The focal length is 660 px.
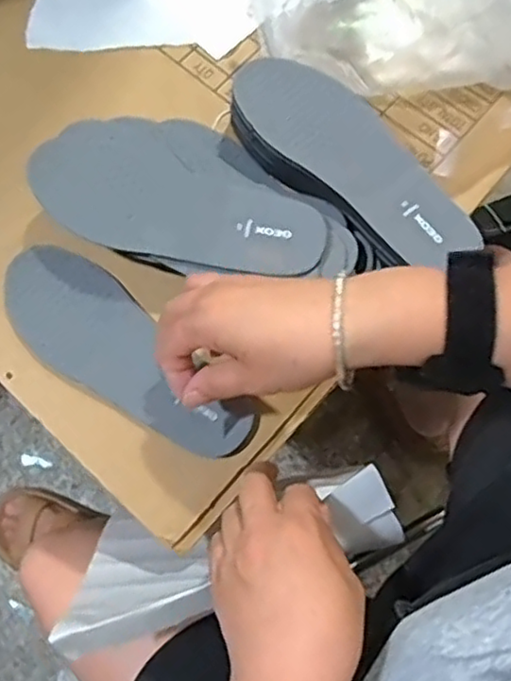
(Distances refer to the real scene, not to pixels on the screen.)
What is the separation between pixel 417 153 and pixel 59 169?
0.876 ft

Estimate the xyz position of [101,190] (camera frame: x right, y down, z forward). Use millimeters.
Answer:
(-103, -101, 431)

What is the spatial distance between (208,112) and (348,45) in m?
0.122

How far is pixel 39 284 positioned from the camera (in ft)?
1.478

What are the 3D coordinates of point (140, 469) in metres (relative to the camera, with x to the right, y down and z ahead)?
(-0.076, 0.084, 0.431)

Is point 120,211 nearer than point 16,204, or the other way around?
point 120,211

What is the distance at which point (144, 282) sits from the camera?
18.23 inches

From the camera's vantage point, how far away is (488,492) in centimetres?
44.2

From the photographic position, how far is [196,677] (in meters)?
0.444

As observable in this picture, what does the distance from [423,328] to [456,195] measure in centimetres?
23.5

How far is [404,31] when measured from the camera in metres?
0.469

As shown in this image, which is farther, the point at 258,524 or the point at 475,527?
the point at 475,527

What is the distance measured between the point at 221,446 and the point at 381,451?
0.641 metres

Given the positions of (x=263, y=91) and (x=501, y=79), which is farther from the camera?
(x=501, y=79)

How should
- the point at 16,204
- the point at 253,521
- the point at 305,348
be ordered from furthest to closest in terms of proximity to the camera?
the point at 16,204 → the point at 253,521 → the point at 305,348

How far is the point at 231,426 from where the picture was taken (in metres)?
0.432

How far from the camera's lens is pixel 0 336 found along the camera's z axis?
1.474 ft

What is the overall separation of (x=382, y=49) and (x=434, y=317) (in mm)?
269

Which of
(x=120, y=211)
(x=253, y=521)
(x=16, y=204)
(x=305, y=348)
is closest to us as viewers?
(x=305, y=348)

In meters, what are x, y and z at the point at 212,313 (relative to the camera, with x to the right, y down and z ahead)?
(-0.023, -0.014, 0.335)

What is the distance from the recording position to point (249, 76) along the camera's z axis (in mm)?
453

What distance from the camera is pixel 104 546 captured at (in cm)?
48.3

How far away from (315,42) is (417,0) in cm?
9.0
